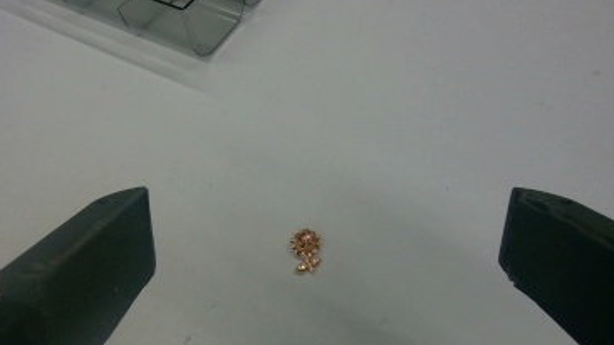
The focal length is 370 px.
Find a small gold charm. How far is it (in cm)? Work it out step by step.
Position in the image: (306, 252)
Opposite edges: (305, 228), (305, 272)
Apparent size = 272 - 228 = 44 px
True size ≈ 2.2 cm
Depth = focal length × true size / apparent size = 370 × 2.2 / 44 = 18.5 cm
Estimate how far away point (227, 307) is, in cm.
17.1
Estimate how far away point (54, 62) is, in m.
0.255
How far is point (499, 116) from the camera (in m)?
0.225
